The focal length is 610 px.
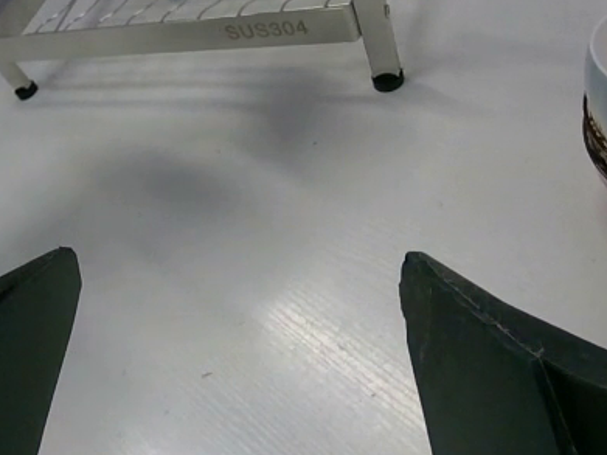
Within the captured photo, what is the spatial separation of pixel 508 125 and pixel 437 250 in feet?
0.338

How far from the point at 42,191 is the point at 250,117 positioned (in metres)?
0.193

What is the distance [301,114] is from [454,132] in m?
0.117

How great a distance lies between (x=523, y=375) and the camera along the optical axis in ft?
0.270

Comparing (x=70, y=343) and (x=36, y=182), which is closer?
(x=70, y=343)

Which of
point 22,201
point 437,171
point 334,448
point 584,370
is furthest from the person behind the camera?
point 22,201

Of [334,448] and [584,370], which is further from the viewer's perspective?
[334,448]

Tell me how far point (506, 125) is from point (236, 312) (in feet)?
0.697

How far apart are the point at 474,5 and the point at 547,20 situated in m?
0.059

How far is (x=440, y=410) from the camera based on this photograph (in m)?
0.120

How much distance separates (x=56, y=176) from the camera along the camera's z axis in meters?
0.515

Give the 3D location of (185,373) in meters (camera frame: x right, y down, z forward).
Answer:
(-0.072, 0.088, 0.372)

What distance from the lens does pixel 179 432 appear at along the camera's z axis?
352 millimetres

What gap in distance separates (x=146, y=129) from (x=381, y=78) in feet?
0.670

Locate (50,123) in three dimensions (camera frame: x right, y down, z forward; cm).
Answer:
(-24.2, -9.9, 56.3)

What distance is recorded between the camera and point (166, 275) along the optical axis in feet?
1.374

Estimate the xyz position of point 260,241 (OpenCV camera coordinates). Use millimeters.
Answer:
(-30, 9, 411)

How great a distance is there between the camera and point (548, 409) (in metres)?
0.076

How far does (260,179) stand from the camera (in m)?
0.442

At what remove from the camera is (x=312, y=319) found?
36.8 centimetres

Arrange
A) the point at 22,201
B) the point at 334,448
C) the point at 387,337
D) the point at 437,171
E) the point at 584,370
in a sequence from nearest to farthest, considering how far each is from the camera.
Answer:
the point at 584,370 → the point at 334,448 → the point at 387,337 → the point at 437,171 → the point at 22,201

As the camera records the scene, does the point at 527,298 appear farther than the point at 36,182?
No

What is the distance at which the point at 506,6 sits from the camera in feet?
1.525
